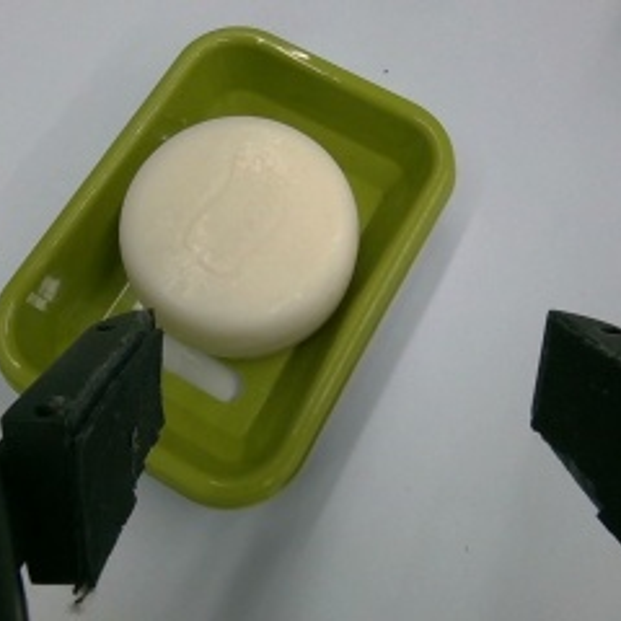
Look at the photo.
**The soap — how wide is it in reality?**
That'd be about 65 millimeters.

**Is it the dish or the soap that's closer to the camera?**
That's the soap.

